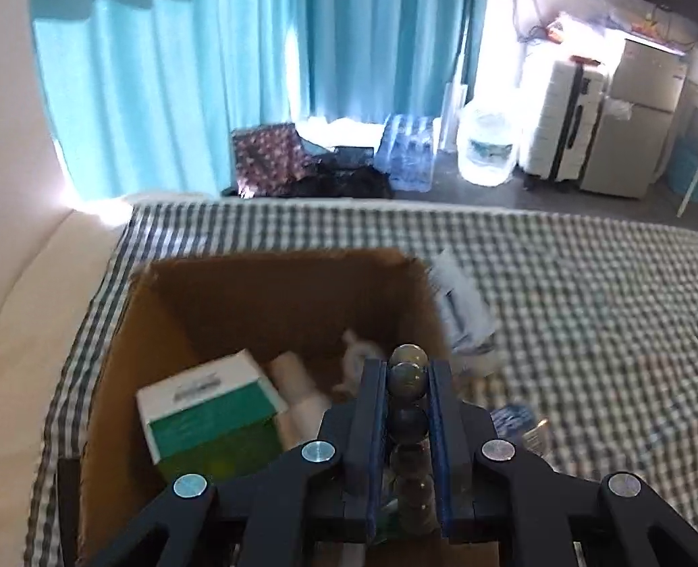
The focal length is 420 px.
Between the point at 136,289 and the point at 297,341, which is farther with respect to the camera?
the point at 297,341

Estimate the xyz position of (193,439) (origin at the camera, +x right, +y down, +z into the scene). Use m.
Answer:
(-0.095, 0.092, 0.225)

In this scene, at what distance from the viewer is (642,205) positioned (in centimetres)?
164.6

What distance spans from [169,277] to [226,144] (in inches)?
46.24

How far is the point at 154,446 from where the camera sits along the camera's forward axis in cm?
22.0

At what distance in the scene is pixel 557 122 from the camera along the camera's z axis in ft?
4.86

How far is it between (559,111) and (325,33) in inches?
45.59

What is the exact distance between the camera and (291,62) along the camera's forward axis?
1.83 m

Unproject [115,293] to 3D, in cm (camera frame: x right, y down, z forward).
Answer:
(-29.2, 1.5, 46.0)

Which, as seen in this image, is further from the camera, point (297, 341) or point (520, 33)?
point (520, 33)

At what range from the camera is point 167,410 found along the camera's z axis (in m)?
0.24

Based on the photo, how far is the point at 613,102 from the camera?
4.443 feet

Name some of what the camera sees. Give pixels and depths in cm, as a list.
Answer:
- printed pouch [462, 311]: 37.9 cm
- small bottle [514, 422]: 30.2 cm
- white tube [298, 385]: 35.8 cm
- checked cloth [622, 291]: 45.6 cm
- open cardboard box [150, 298]: 30.2 cm

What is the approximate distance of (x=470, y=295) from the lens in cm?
37.4

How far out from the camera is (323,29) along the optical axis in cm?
174.4

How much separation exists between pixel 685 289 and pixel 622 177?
1.49 metres

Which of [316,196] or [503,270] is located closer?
[503,270]

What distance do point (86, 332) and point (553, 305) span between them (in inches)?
21.85
